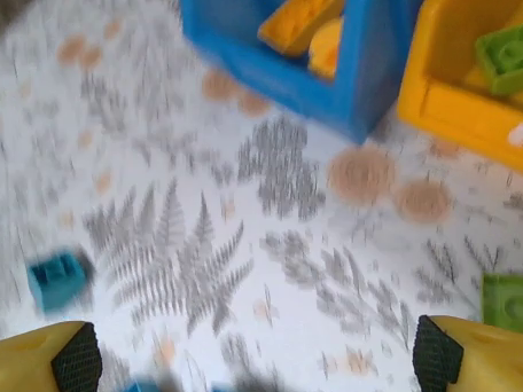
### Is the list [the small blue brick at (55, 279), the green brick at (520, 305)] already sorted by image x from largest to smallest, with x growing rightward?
no

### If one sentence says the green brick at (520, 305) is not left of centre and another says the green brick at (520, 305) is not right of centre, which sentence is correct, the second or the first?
the first

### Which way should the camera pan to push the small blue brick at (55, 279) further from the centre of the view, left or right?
right

